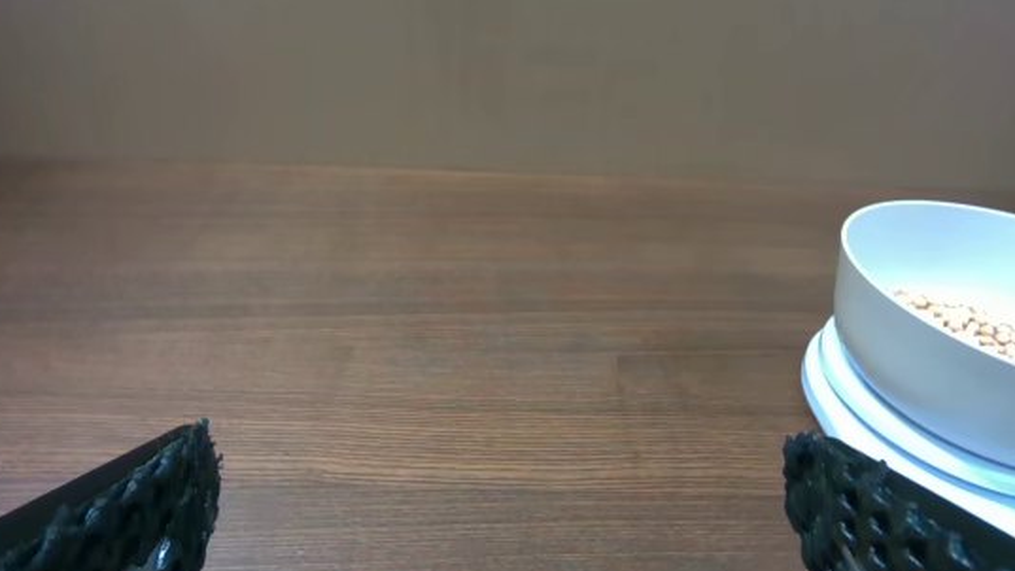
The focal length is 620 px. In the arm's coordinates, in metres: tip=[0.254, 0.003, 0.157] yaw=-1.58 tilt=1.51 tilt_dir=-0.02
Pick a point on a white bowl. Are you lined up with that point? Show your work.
White bowl: pixel (989, 259)
Going straight down, the gripper lands: below the picture
Offset right in the picture ≈ 0.278 m
Offset up in the picture ≈ 0.235 m
Picture right, in the arm's axes = (cos(yaw), sin(yaw)) = (cos(-1.58), sin(-1.58)) = (-0.009, -1.000)
Picture up, in the arm's axes = (-sin(yaw), cos(yaw)) = (1.000, -0.009)
Move = offset right · picture right + offset up · picture up = 0.278 · (-0.009, -1.000) + 0.235 · (1.000, -0.009) = (0.232, -0.280) m
Target = tip + move = (0.254, 0.003) + (0.232, -0.280) = (0.486, -0.277) m
Length of the move = √(0.232² + (-0.280)²) = 0.364 m
Lined up (within 0.02 m)? 0.364 ≥ 0.02, so no
